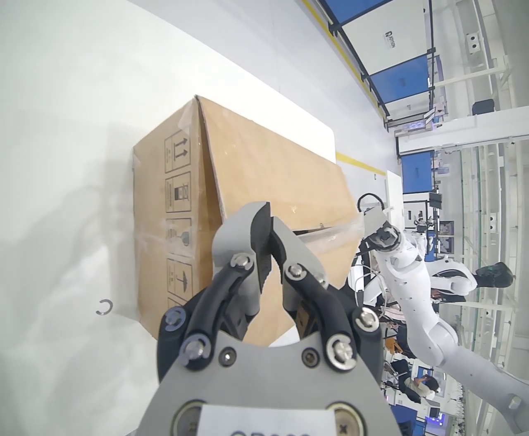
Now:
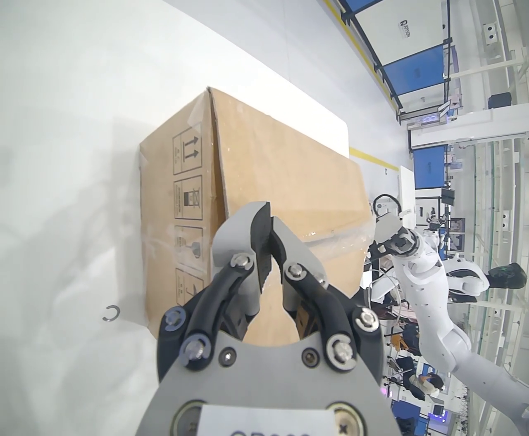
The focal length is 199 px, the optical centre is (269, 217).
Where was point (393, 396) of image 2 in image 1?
[390, 401]
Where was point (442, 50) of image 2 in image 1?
[426, 59]
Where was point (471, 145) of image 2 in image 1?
[456, 151]
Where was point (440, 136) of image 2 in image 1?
[427, 142]
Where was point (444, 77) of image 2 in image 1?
[429, 85]
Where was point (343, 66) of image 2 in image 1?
[331, 76]
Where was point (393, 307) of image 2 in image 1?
[385, 309]
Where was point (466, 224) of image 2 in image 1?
[455, 227]
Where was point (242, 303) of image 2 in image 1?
on the gripper
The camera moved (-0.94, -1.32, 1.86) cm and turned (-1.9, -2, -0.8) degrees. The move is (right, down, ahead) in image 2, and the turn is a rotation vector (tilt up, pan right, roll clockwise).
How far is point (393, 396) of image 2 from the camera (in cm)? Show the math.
Match in image 1: (390, 401)
Lens distortion: too large to triangulate
Depth ≈ 425.4 cm
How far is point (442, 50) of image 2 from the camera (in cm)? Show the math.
Match in image 1: (426, 59)
Lens distortion: too large to triangulate
Depth ≈ 274.8 cm
